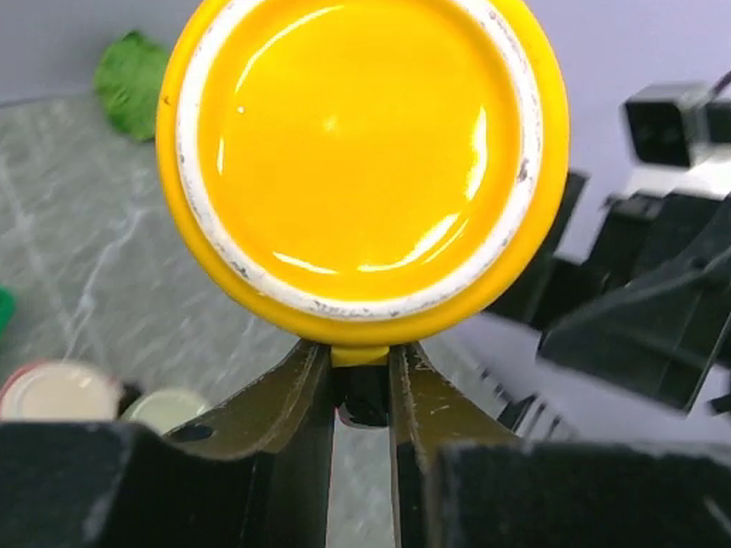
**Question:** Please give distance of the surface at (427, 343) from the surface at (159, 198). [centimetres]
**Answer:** Looks like 41.3 centimetres.

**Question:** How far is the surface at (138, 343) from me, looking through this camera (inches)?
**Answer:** That's 23.7 inches.

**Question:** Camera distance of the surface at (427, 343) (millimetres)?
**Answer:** That's 802 millimetres.

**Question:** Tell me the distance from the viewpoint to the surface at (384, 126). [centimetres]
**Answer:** 10.2 centimetres, roughly.

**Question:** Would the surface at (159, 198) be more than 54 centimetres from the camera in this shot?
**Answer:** yes

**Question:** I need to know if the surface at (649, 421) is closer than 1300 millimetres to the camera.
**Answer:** yes

